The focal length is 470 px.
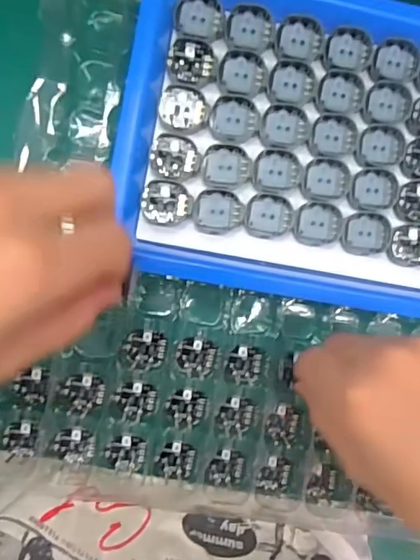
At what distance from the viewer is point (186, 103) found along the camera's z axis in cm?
26.0

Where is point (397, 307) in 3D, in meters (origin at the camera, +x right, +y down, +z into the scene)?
(0.110, 0.015, 0.272)

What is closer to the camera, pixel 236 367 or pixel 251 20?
pixel 251 20

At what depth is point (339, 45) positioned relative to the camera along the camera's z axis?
0.865 ft

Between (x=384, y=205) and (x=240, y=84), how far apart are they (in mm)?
109

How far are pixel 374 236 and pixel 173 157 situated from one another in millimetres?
124

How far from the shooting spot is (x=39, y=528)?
0.30m

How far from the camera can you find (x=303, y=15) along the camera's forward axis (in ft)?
0.85

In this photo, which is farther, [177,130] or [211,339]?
[211,339]

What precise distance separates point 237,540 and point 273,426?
0.358ft

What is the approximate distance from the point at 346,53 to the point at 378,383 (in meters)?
0.19

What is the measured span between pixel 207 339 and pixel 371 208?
12.7 centimetres

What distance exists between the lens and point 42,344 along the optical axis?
0.17m

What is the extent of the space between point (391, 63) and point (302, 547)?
33.8 cm

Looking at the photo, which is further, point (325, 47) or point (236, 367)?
point (236, 367)

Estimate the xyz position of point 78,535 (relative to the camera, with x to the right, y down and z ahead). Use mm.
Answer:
(-83, 160, 312)

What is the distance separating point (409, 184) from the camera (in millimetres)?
270

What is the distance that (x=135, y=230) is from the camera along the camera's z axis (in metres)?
0.27

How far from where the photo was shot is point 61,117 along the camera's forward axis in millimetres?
289

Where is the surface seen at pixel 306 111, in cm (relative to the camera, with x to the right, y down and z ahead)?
(5.6, -9.9, 26.6)

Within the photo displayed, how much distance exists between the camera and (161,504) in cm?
36.7
